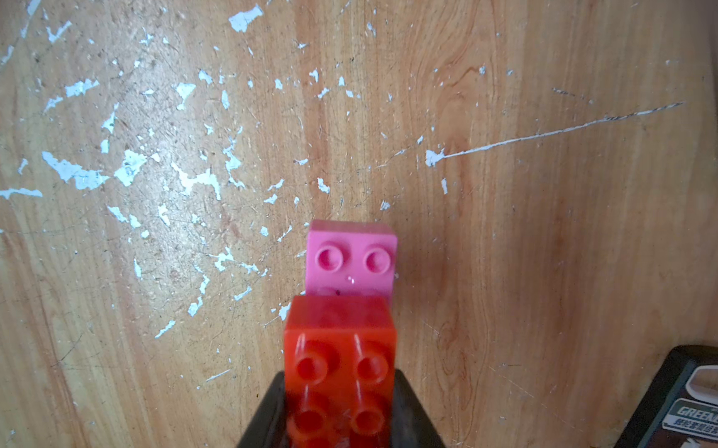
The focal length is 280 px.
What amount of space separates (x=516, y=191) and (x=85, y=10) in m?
0.293

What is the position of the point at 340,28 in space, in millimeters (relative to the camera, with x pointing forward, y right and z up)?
(172, -12, 112)

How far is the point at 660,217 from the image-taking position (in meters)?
0.235

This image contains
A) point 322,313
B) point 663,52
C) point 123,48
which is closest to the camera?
point 322,313

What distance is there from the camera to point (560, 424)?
269 millimetres

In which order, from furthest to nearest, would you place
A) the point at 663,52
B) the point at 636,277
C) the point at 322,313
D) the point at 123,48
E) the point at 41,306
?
the point at 636,277 > the point at 663,52 > the point at 41,306 > the point at 123,48 > the point at 322,313

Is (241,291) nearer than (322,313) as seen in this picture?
No

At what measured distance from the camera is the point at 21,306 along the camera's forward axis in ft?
0.579

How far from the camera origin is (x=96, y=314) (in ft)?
0.608

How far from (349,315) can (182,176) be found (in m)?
0.158

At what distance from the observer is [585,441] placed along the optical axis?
0.278 meters

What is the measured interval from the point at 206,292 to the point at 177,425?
11.3 centimetres

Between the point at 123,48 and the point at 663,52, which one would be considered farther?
the point at 663,52

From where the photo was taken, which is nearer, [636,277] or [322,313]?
[322,313]

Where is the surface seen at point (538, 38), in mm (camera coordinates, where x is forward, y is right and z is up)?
(191, 116, 113)

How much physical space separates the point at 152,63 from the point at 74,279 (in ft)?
0.482

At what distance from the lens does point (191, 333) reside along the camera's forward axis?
19.8 cm

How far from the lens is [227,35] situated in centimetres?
16.3

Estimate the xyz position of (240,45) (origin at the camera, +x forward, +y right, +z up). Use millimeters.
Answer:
(165, -73, 101)

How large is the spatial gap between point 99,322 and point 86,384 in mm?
52

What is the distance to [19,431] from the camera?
195mm

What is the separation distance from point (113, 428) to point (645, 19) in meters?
0.474

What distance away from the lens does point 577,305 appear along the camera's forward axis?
242 millimetres
